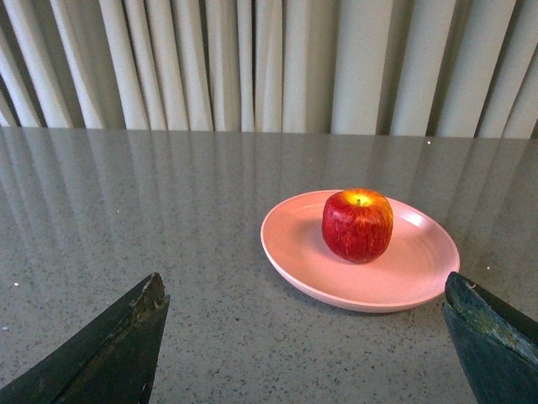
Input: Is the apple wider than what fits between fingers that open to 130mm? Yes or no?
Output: no
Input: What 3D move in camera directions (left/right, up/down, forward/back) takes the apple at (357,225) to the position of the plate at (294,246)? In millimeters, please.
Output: left 52 / down 25 / forward 59
